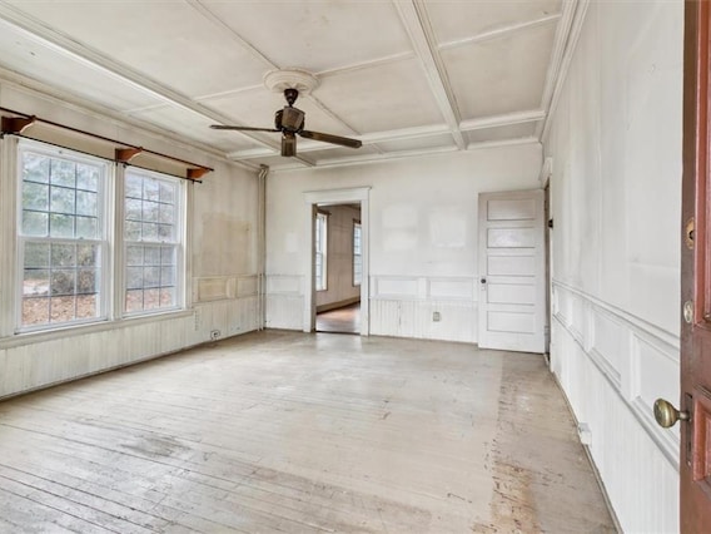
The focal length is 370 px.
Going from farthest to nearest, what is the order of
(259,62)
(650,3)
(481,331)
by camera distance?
(481,331), (259,62), (650,3)

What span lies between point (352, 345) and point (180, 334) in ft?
7.71

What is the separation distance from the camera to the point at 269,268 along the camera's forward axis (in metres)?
6.67

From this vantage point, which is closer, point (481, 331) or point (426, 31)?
point (426, 31)

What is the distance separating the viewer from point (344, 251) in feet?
31.3

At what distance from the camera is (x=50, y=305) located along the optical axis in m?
3.64

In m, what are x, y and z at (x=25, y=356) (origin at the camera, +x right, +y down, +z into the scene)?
(-3.05, 0.83, 3.42)

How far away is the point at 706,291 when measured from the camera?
0.73 meters

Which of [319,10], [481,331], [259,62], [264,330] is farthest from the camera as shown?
[264,330]

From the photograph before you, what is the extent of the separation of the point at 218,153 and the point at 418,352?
4.12 m

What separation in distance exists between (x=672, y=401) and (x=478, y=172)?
456 centimetres

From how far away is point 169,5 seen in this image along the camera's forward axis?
2.45 meters

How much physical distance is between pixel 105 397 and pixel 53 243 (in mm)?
1615

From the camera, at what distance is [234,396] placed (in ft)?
10.8

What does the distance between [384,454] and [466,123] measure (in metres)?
3.80

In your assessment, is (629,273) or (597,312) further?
(597,312)

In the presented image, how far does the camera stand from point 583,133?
2430 millimetres

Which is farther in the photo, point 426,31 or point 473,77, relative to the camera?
point 473,77

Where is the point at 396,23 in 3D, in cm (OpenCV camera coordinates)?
(29, -171, 263)

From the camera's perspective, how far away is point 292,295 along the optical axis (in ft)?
21.4

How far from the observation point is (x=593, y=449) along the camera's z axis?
85.9 inches

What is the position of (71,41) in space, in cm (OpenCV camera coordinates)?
(-216, -171, 282)

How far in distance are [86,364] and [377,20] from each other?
4.25 metres
